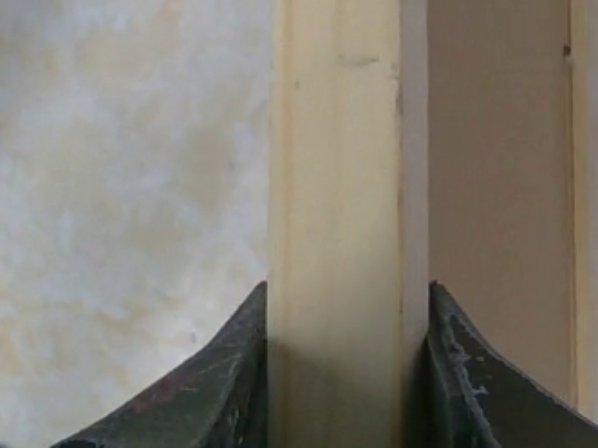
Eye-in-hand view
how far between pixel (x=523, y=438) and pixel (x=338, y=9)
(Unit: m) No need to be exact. 0.06m
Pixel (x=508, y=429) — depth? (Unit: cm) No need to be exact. 8cm
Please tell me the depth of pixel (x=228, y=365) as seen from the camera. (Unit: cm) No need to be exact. 10cm
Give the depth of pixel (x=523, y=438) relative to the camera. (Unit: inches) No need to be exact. 3in
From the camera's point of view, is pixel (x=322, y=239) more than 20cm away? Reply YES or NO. NO
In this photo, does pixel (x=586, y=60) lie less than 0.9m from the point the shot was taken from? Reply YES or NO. YES
